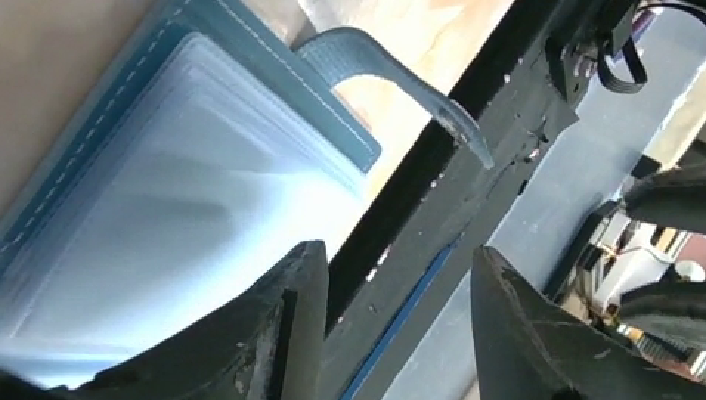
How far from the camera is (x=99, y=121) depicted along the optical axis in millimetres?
113

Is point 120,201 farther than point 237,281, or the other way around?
point 237,281

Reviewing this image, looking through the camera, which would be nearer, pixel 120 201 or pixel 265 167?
pixel 120 201

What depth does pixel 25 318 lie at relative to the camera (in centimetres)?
11.9

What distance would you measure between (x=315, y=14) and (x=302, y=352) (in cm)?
8.0

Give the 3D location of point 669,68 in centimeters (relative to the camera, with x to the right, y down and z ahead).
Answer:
(29.8, -12.4, 57.6)

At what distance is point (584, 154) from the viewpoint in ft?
1.52

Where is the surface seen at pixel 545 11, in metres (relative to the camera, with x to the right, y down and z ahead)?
(0.084, -0.082, 0.269)

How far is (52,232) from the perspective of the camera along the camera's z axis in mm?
115

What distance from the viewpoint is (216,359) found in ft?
0.27

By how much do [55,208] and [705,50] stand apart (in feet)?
2.49

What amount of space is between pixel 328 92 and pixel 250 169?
30mm

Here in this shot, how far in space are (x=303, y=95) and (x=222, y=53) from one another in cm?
3.5

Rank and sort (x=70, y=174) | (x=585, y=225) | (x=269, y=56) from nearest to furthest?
1. (x=70, y=174)
2. (x=269, y=56)
3. (x=585, y=225)

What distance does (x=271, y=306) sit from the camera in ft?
0.34

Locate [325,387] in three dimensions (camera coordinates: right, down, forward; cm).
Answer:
(-1.2, 8.5, 29.5)

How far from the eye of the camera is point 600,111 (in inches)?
17.13

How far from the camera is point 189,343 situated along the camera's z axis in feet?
0.29

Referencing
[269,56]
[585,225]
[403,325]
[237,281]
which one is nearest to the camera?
[269,56]

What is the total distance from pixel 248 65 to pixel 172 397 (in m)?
0.08

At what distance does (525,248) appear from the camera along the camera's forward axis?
1.540 ft

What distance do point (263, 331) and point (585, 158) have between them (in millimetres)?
433
